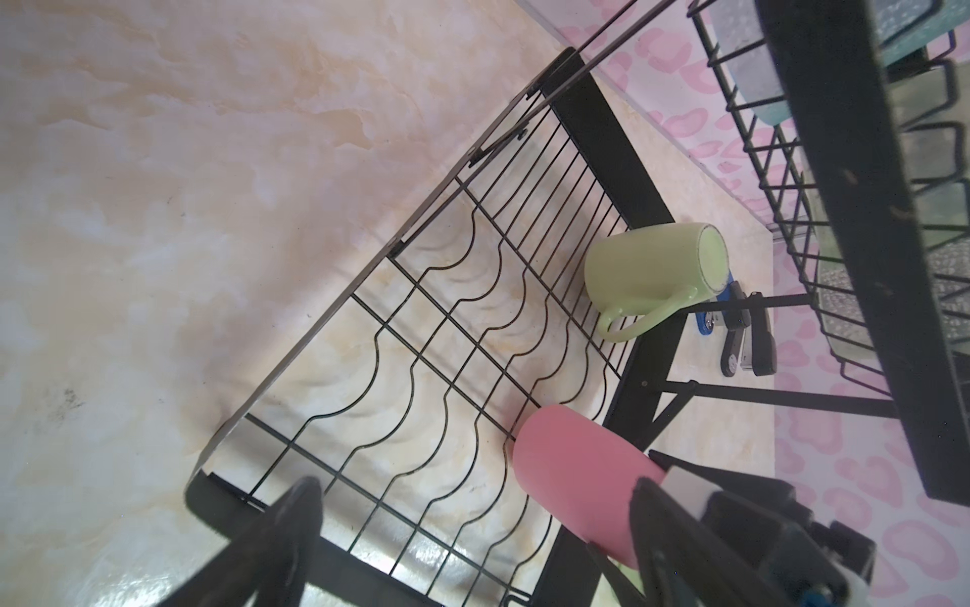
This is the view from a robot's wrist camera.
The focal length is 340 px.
If this photo were printed on thin paper, held up to a light and viewed from the back, on which side would the pale green mug be: left or right? Answer: left
Turning the photo 90 degrees so its right edge becomes the bottom, would the pale green mug be above or below the gripper? Answer: below
